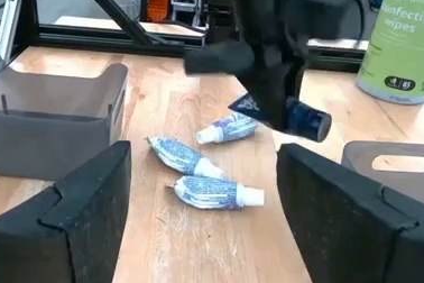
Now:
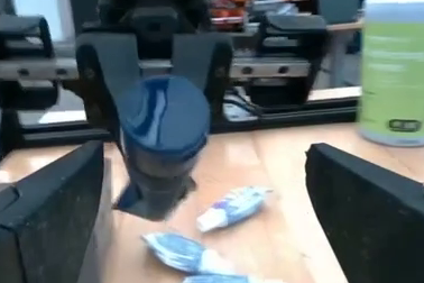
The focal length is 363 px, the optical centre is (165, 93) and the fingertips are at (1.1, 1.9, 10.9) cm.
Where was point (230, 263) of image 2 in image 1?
[221, 171]
